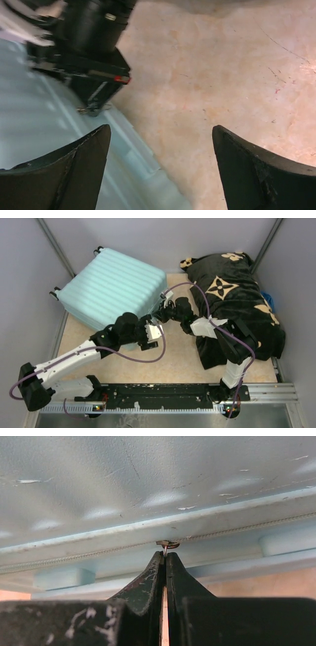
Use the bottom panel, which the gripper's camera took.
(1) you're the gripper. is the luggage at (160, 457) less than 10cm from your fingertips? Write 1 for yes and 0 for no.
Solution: 1
